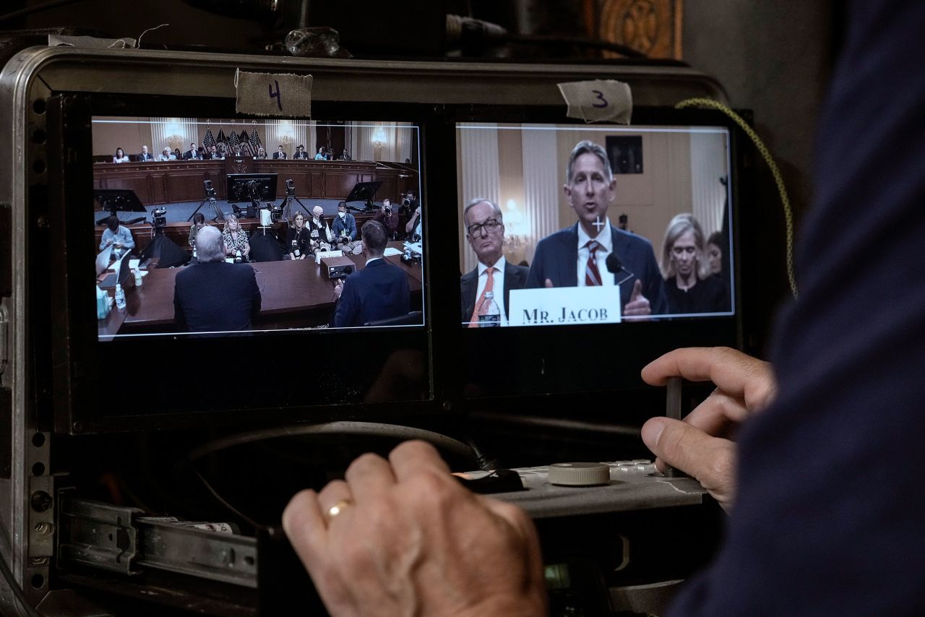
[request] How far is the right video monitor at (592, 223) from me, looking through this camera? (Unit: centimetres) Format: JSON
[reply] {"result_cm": 92.6}
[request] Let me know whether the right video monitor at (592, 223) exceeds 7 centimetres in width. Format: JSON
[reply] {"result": true}
